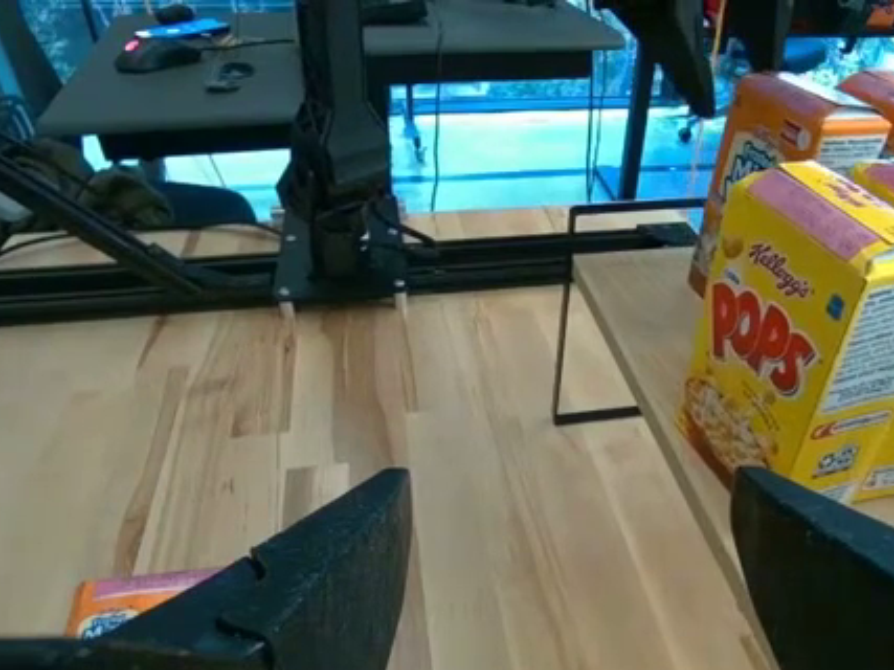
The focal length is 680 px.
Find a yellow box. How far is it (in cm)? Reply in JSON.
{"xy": [830, 283], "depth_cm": 21.2}
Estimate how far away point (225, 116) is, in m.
0.894
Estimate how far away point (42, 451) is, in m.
0.494
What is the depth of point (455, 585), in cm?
42.1
